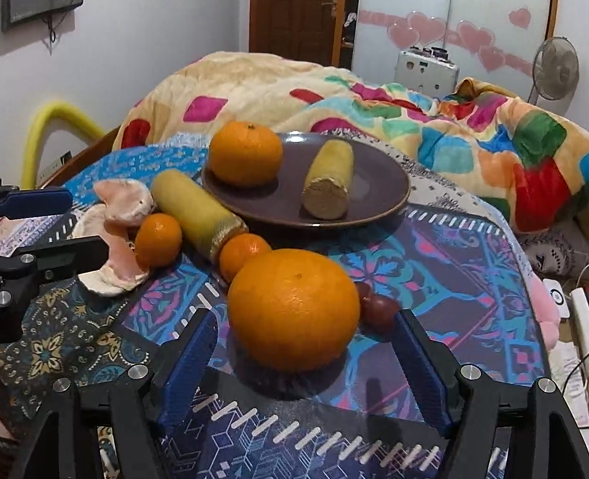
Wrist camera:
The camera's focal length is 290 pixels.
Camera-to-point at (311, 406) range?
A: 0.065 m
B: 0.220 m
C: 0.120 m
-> C
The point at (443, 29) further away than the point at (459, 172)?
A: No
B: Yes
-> B
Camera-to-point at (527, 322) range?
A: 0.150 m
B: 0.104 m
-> A
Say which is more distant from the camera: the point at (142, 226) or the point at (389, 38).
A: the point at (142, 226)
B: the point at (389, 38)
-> B
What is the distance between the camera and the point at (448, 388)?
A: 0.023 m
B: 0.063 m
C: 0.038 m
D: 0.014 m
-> B
